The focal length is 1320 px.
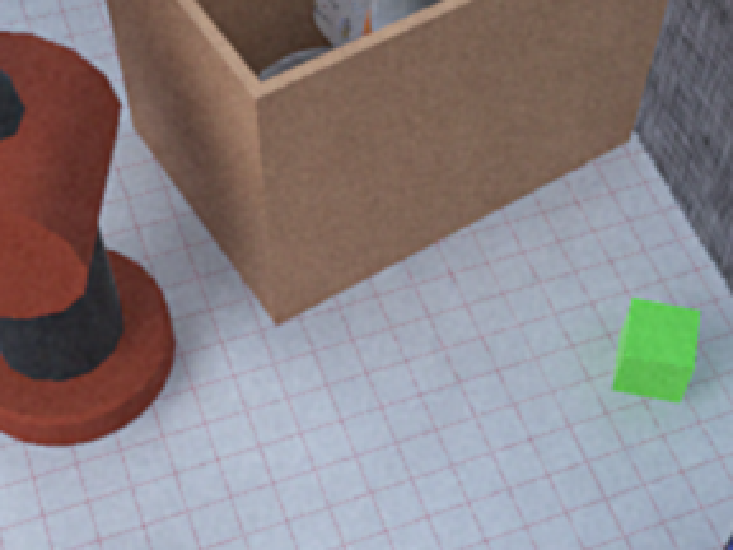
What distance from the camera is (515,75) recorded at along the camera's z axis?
0.814 metres

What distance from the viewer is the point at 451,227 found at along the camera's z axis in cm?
90.9

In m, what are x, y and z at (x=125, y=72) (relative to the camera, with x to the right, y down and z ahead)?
(-0.161, -0.136, 0.908)

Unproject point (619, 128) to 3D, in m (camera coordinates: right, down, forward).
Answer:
(0.181, -0.105, 0.943)

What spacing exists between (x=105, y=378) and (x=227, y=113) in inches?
7.24

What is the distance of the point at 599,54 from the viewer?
0.853 meters

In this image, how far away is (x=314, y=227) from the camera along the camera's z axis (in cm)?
81.2

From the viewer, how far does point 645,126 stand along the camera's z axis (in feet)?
5.127

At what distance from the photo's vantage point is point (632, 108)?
3.055 ft

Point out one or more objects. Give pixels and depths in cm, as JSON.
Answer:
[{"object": "cube", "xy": [657, 350], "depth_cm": 81.2}]

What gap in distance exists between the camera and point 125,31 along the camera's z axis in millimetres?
858

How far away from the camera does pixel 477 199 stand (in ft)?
2.956
